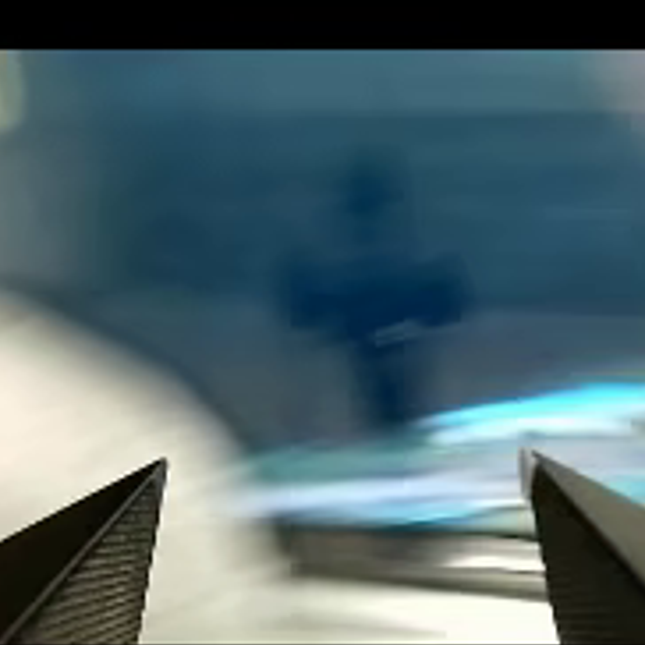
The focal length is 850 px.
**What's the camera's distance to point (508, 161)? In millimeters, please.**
It's roughly 325 millimeters from the lens.

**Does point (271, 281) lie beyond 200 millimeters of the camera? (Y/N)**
Y

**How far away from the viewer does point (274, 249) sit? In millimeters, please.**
Estimated at 342 millimeters.

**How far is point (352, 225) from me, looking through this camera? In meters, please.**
0.337 meters, roughly.

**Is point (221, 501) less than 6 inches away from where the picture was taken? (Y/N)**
N

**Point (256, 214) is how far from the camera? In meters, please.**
Its depth is about 0.340 meters.

